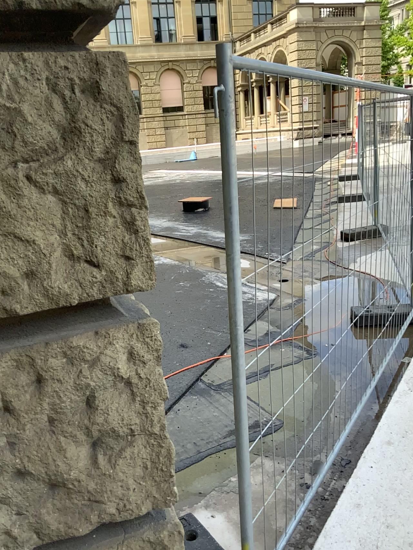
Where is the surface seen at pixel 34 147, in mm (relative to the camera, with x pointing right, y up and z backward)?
(-296, 219, -887)

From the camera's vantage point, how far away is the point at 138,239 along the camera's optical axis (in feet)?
3.26

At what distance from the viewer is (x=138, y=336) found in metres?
1.03

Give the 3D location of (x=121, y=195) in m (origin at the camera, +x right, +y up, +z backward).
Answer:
(-0.16, 0.15, -0.96)

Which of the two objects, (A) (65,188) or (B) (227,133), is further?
(B) (227,133)

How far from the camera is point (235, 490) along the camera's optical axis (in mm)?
2571

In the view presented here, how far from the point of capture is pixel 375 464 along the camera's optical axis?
7.91ft

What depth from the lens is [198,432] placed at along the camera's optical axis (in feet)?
10.3

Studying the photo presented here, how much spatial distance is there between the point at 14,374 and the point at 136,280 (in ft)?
0.94

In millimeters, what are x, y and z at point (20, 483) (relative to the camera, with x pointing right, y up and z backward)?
(-372, -416, -1015)

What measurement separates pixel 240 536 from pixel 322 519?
0.67 meters

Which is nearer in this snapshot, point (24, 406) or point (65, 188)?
point (65, 188)

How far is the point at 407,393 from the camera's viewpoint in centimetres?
313

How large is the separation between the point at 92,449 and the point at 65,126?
644 millimetres

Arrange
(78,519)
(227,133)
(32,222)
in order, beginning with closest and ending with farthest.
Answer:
(32,222) → (78,519) → (227,133)

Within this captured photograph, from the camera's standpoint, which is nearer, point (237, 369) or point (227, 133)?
point (227, 133)

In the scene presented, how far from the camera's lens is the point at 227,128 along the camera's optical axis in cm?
136

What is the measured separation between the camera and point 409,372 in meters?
3.50

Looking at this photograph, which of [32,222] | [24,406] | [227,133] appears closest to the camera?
[32,222]

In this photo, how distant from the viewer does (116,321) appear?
3.37ft

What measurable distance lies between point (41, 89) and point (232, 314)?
83 centimetres

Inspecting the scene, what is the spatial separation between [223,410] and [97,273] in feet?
8.54

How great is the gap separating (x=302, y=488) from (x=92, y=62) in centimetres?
238
